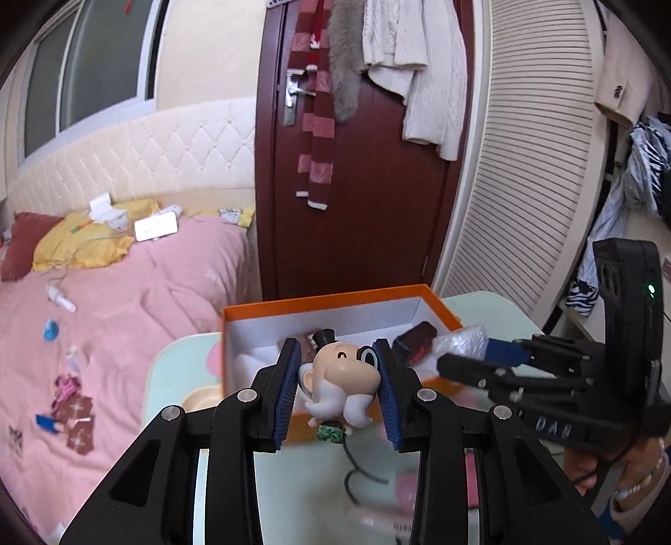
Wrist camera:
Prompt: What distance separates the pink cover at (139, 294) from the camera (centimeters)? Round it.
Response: 47 cm

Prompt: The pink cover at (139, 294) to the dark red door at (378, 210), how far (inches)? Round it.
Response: 33 in

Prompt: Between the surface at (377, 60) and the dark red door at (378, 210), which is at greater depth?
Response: The dark red door at (378, 210)

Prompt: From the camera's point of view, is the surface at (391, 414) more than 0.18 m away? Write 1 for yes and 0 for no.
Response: 0

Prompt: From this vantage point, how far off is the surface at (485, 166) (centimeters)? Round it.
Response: 79 cm

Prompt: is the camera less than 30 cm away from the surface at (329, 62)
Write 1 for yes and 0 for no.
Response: 0

